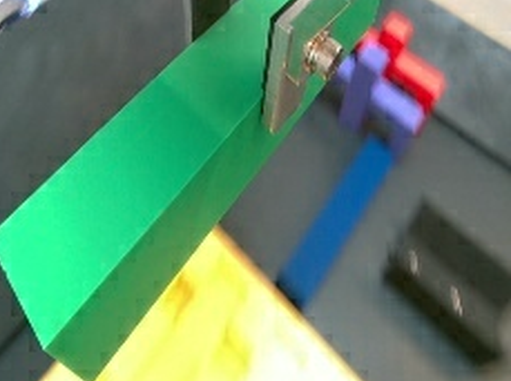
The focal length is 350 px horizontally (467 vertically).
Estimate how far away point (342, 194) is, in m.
0.422
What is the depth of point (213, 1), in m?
0.169
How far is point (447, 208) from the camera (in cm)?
45.5
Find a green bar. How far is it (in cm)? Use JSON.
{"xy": [88, 255], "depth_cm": 11.6}
